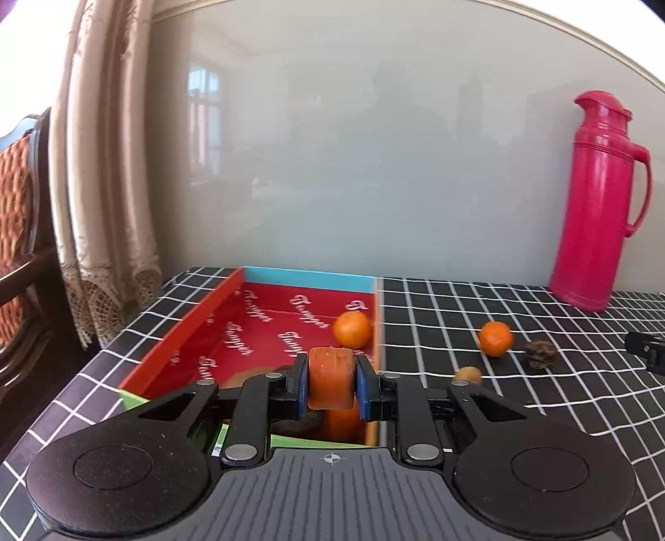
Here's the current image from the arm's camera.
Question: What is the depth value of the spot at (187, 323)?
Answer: 259 mm

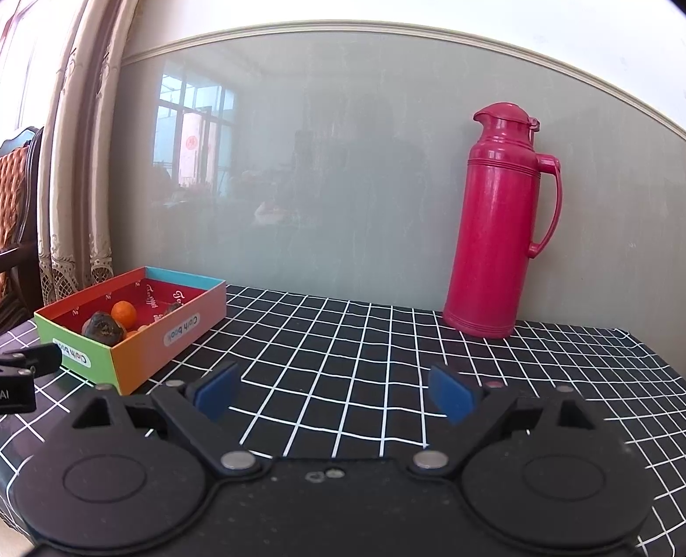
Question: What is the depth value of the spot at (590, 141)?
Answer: 490 mm

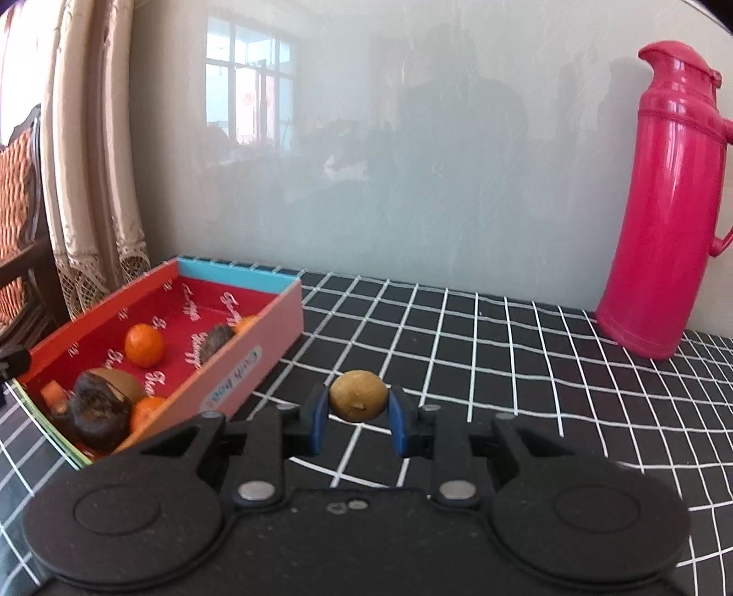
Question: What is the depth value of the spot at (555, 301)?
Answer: 430 mm

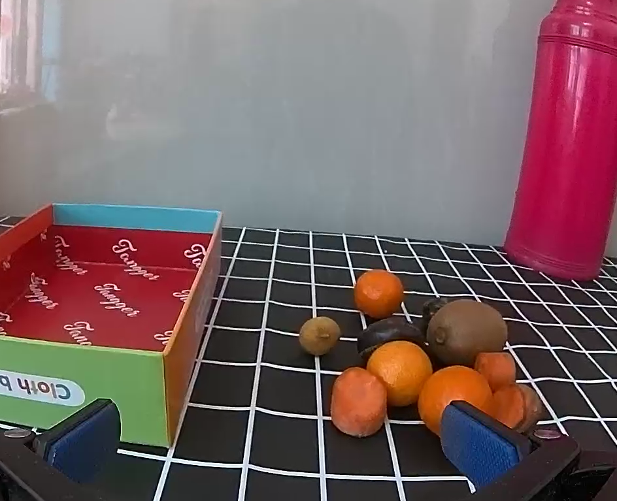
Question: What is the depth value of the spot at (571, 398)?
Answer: 303 mm

